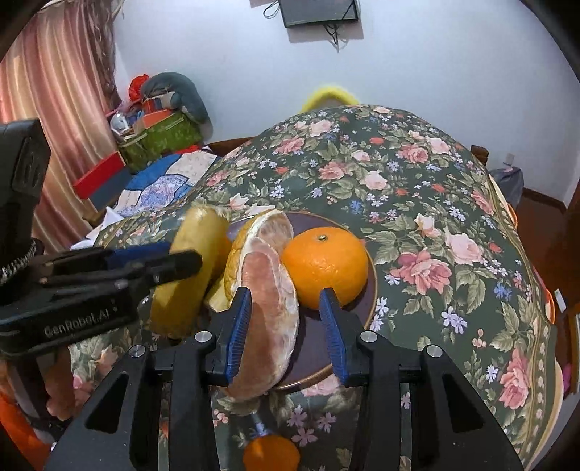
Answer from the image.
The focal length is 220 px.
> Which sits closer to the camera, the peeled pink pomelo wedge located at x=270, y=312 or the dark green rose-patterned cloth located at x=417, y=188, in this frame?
the peeled pink pomelo wedge
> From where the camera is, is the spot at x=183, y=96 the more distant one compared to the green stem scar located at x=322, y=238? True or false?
true
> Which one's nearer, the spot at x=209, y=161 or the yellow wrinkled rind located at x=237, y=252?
the yellow wrinkled rind located at x=237, y=252
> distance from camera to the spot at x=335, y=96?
1.069 metres
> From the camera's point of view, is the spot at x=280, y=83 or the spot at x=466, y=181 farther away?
the spot at x=280, y=83
